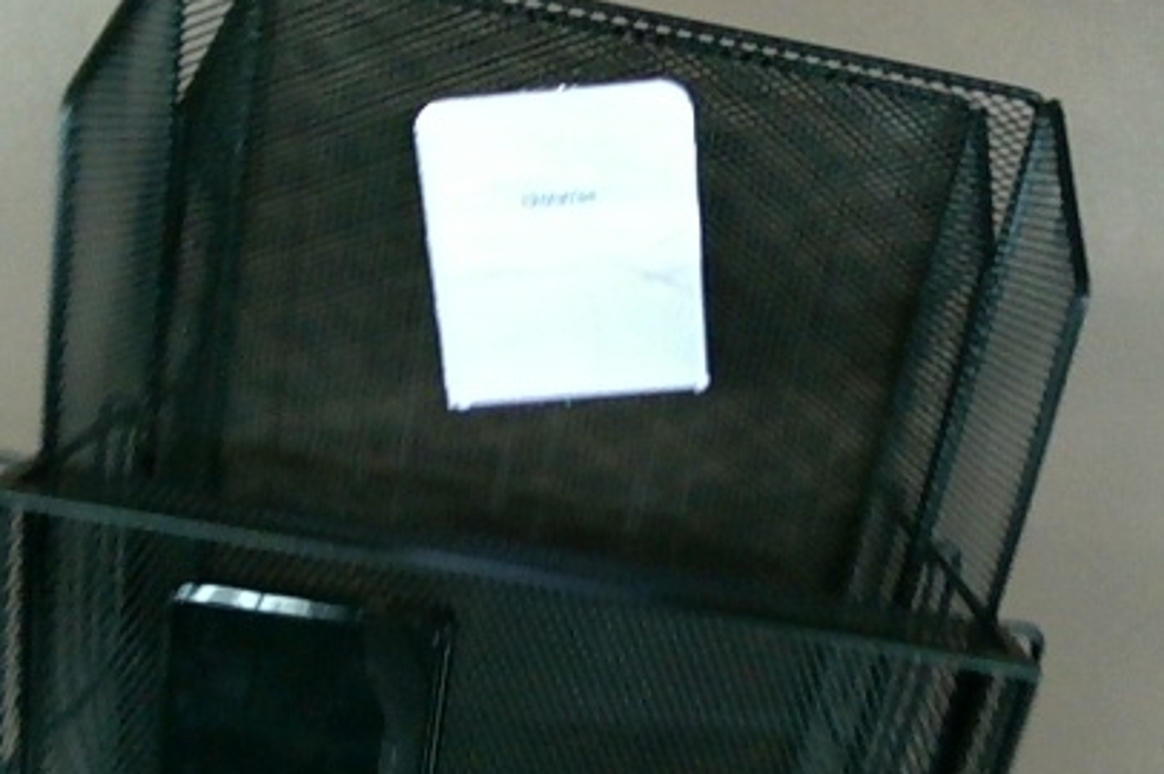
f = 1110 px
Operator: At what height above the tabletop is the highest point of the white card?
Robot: It reaches 8.9cm.
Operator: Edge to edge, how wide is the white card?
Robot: Close to 7.3cm.
